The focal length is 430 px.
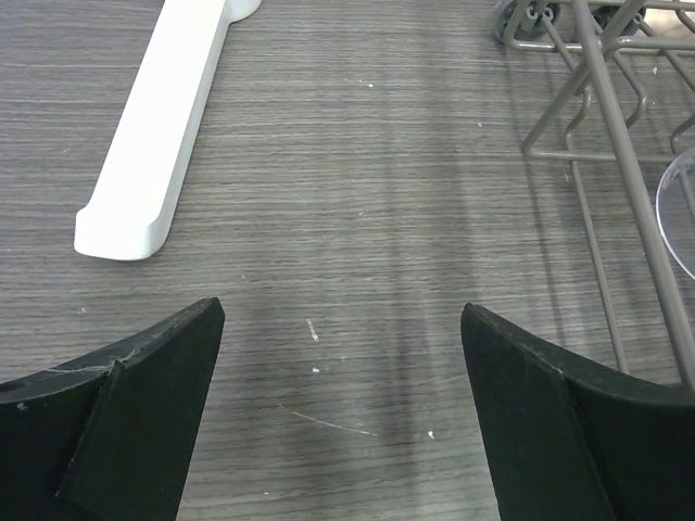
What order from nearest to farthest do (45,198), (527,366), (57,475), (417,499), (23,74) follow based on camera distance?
(57,475) < (527,366) < (417,499) < (45,198) < (23,74)

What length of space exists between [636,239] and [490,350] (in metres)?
0.153

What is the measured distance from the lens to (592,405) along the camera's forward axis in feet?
0.237

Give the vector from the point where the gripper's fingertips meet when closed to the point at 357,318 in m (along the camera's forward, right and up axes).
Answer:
(0.043, 0.007, -0.009)

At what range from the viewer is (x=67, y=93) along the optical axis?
8.76 inches

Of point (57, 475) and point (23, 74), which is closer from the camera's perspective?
point (57, 475)

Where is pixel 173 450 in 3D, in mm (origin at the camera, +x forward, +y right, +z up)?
(109, -45, -49)

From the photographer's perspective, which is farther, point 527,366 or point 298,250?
point 298,250

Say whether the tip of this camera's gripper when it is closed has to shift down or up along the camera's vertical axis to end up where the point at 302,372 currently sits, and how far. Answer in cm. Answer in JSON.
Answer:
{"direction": "down", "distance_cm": 3.1}

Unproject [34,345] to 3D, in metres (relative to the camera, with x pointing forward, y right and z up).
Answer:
(0.176, -0.132, -0.035)

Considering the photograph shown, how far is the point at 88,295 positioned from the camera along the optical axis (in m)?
0.186

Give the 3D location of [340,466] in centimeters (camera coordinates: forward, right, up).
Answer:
(17.0, -0.3, -8.2)

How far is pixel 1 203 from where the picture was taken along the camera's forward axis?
0.648ft

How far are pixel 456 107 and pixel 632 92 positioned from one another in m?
0.115

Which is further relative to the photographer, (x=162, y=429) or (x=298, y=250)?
(x=298, y=250)

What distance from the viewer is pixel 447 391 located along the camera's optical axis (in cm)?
18.4

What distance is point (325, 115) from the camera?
0.232 metres

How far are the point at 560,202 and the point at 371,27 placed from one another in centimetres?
15.3

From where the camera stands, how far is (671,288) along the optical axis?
10.5 centimetres

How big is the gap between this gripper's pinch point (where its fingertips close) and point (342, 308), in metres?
0.044

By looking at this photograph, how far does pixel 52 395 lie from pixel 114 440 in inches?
0.80

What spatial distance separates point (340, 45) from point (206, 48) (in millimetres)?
79

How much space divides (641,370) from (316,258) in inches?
6.30

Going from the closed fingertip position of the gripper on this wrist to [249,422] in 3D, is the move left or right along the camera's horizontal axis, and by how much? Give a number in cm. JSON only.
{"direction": "left", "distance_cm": 3.8}

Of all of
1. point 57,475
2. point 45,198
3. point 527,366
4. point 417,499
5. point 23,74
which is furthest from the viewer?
point 23,74

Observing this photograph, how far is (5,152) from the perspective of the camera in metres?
0.207

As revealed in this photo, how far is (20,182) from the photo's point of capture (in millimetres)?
202
